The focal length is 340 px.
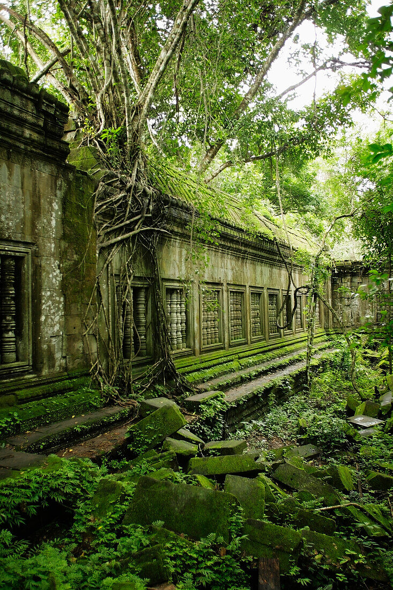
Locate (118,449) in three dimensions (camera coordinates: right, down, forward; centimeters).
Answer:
(-84, 166, 365)

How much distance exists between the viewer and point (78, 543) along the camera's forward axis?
7.40ft

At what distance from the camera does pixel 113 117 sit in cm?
543

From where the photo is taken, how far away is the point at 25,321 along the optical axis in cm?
391

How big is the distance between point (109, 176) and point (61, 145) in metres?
0.94

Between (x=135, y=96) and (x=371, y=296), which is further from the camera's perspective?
(x=135, y=96)

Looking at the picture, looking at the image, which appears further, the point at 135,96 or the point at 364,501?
the point at 135,96

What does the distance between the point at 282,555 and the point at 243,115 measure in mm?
8095

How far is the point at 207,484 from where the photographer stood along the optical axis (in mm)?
2957

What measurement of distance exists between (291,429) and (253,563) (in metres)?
4.47

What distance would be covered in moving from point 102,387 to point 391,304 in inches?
142

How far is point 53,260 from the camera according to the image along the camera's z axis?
13.9ft

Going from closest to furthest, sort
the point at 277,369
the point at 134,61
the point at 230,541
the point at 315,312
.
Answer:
the point at 230,541 → the point at 134,61 → the point at 277,369 → the point at 315,312

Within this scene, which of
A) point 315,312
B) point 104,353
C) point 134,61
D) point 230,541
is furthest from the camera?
point 315,312

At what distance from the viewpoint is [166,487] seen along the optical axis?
2.42 m

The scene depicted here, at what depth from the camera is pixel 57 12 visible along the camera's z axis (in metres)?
6.30

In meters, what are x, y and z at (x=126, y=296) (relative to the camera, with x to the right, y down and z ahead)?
(-1.07, 0.03, 5.20)

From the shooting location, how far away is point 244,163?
22.1 ft

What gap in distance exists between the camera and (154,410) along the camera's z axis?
4.21 metres

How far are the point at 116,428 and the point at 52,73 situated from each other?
23.9ft

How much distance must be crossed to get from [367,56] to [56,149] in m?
3.58

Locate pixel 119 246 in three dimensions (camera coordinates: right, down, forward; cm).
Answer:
(-116, -73, 513)

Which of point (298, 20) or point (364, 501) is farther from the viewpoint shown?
point (298, 20)
